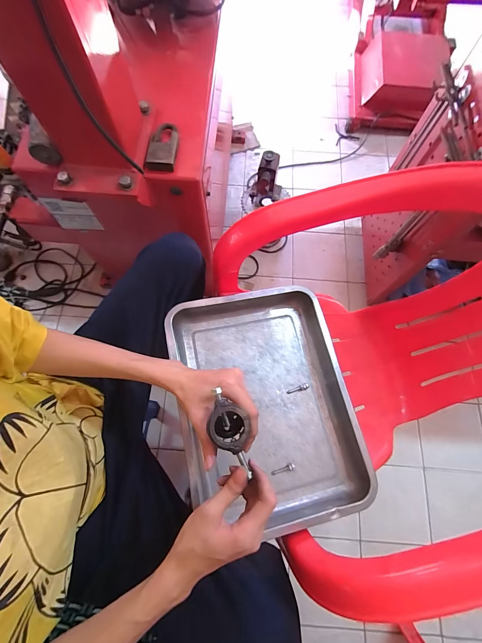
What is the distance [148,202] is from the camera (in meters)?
0.567

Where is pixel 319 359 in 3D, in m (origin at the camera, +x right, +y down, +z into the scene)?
(0.153, 0.076, 0.561)

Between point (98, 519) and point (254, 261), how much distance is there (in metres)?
0.872

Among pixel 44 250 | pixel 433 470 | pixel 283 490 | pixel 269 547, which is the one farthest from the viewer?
pixel 44 250

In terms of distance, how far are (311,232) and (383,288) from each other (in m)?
0.403

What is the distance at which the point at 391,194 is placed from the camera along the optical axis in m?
0.432

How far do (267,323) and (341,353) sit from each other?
6.95 inches

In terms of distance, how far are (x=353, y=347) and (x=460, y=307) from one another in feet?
0.648

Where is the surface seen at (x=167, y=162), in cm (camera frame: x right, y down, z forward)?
(-13.1, -28.4, 51.7)

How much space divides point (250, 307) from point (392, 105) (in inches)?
50.68

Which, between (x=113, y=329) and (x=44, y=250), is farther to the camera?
(x=44, y=250)

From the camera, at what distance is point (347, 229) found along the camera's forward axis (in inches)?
45.03

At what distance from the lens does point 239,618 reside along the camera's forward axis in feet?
1.229

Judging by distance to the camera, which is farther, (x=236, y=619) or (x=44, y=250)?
(x=44, y=250)

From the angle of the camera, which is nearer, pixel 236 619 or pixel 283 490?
pixel 236 619

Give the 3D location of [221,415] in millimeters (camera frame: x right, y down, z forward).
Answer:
(-24, 108, 328)

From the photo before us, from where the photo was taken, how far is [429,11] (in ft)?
4.581

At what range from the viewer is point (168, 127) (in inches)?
21.91

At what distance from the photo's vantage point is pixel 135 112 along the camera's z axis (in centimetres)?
55.7

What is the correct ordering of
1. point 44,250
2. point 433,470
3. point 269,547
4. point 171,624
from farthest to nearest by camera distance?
point 44,250
point 433,470
point 269,547
point 171,624

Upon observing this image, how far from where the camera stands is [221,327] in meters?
0.560

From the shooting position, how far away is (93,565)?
0.400m

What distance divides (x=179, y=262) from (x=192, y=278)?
0.036m
